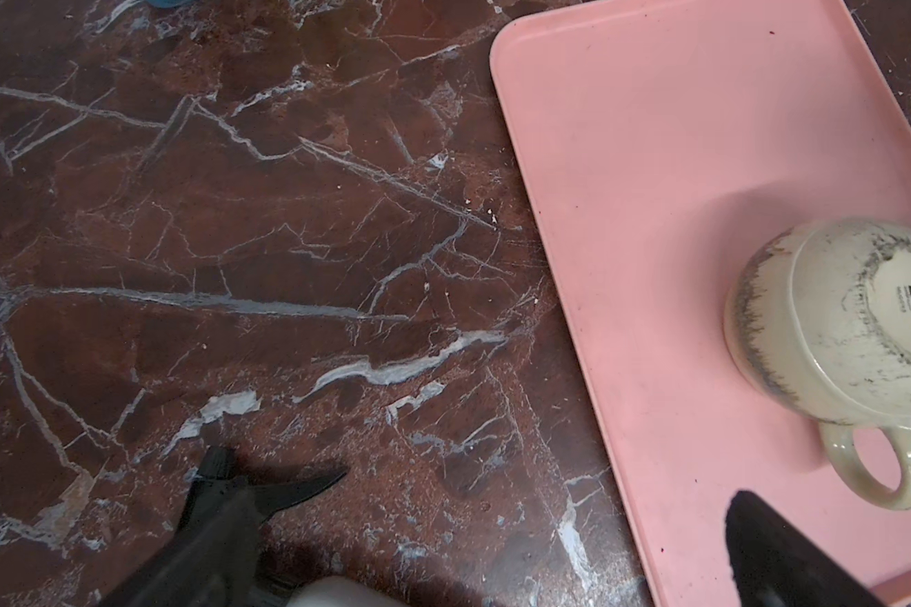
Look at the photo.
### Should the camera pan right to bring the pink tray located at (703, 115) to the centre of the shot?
Yes

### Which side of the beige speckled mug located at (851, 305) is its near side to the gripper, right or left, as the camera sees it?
Left

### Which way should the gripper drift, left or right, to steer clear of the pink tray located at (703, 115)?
Left

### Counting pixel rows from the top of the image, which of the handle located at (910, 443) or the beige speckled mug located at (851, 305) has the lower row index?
The beige speckled mug

